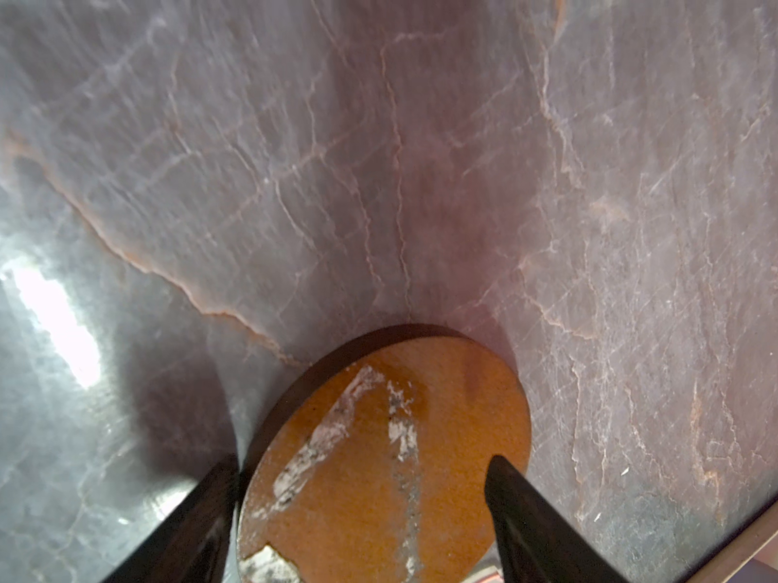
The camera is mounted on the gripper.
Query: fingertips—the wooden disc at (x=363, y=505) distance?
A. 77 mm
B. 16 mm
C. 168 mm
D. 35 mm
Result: B. 16 mm
